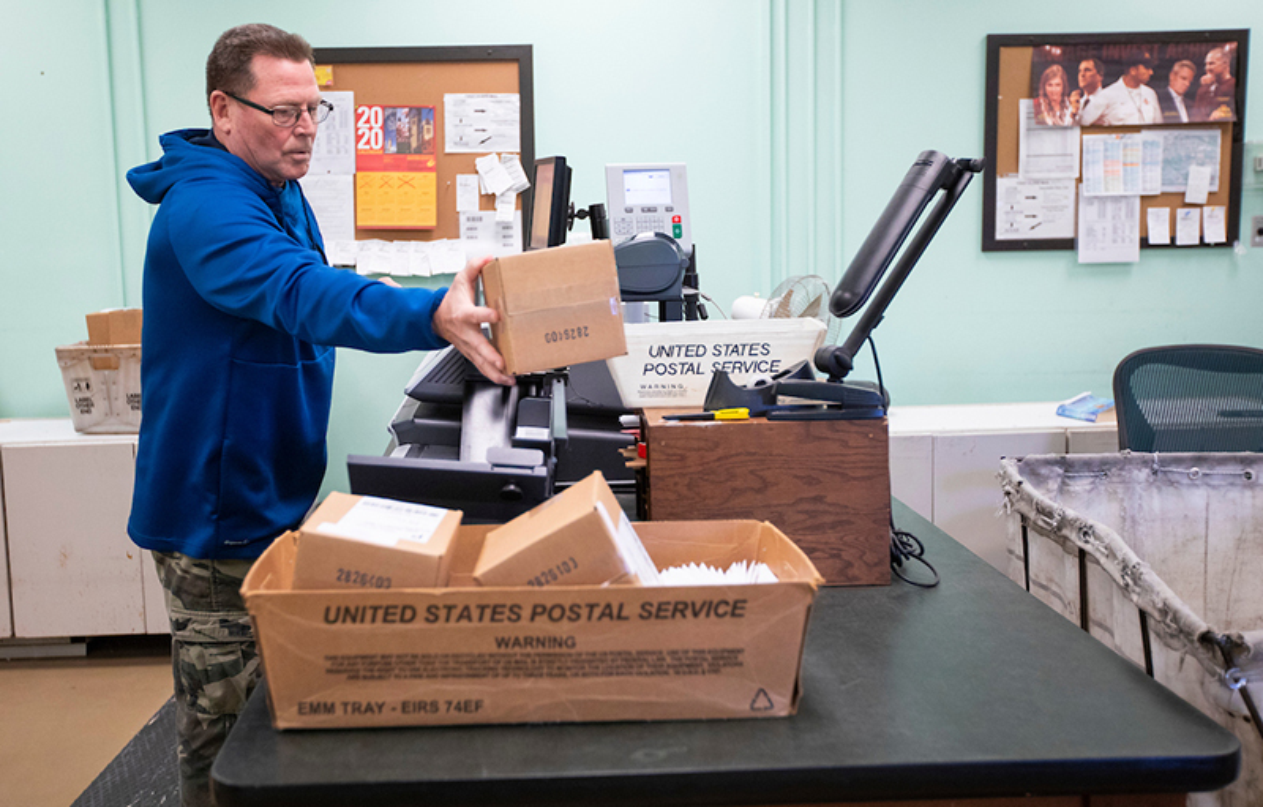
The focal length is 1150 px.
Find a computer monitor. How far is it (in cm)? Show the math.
Position in the image: (548, 202)
Edge pixels: (542, 248), (554, 157)
Apparent size = √((554 - 542)² + (248 - 157)²) = 92 px
Physical size ≈ 17.1 cm
Depth = focal length × physical size / apparent size = 1150 × 17.1 / 92 = 213.8 cm
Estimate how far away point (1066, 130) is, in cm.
316.6
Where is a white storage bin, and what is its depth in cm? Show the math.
Position in the image: (706, 352)
Edge pixels: (611, 375), (823, 334)
Apparent size = √((823 - 611)² + (375 - 334)²) = 216 px
Physical size ≈ 34.5 cm
Depth = focal length × physical size / apparent size = 1150 × 34.5 / 216 = 183.7 cm
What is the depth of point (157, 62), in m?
3.142
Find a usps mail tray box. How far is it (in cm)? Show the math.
Position in the image: (540, 640)
Edge pixels: (266, 654), (805, 626)
Apparent size = √((805 - 266)² + (654 - 626)²) = 540 px
Physical size ≈ 54.2 cm
Depth = focal length × physical size / apparent size = 1150 × 54.2 / 540 = 115.4 cm
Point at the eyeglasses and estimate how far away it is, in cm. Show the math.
Position in the image: (289, 111)
Edge pixels: (224, 93), (329, 114)
Apparent size = √((329 - 224)² + (114 - 93)²) = 107 px
Physical size ≈ 15.2 cm
Depth = focal length × physical size / apparent size = 1150 × 15.2 / 107 = 163.4 cm
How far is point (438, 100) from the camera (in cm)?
314.2
